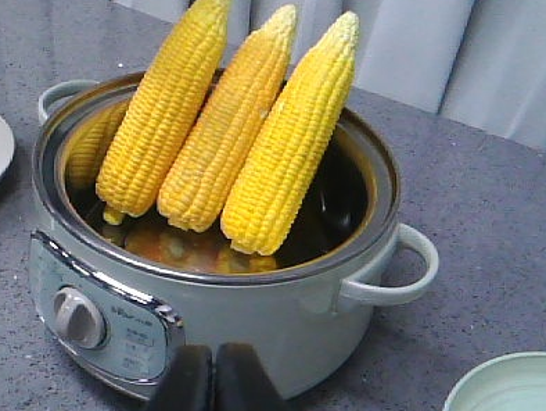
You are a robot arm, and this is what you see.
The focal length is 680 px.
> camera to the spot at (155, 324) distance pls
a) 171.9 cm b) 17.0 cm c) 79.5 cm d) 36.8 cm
d)
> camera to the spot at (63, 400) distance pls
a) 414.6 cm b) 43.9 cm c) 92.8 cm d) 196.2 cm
b)
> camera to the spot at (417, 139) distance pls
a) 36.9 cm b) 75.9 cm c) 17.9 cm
b)
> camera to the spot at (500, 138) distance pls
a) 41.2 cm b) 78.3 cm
b)
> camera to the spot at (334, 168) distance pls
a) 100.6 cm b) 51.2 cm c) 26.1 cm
b)
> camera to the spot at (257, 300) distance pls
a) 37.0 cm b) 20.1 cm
a)
